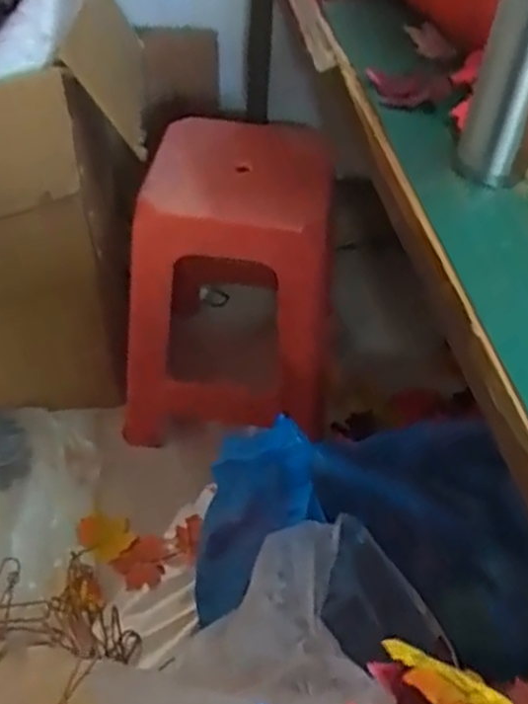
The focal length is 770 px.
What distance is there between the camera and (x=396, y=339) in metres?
1.717

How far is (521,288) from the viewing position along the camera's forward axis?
1.883ft

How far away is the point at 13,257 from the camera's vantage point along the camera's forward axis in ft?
4.034

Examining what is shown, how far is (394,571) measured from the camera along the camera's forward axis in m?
0.918

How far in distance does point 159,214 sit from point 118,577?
56.5cm

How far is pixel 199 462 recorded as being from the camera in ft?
4.384

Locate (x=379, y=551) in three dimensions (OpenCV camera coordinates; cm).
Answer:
(14.0, 24.2, 91.9)

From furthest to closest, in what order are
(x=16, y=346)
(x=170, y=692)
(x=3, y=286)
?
(x=16, y=346) > (x=3, y=286) > (x=170, y=692)

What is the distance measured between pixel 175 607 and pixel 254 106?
3.154 ft

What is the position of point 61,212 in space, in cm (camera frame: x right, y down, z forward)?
(-29.4, -20.2, 112.5)

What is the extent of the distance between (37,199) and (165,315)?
272 millimetres

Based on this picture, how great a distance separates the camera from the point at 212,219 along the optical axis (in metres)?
1.073

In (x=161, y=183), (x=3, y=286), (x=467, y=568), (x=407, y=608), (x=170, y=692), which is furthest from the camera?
(x=3, y=286)

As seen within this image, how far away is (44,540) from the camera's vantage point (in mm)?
1194

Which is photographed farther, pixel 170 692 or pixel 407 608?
pixel 407 608

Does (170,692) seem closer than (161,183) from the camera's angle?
Yes

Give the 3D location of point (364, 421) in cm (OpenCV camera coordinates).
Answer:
(18.8, 12.9, 142.6)

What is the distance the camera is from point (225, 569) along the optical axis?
100.1 cm

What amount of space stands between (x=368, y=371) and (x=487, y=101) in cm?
113.8

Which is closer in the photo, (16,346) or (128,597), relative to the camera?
(128,597)

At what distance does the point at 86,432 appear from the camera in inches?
54.35

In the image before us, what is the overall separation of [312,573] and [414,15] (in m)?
0.610

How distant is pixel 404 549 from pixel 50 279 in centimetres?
74.7
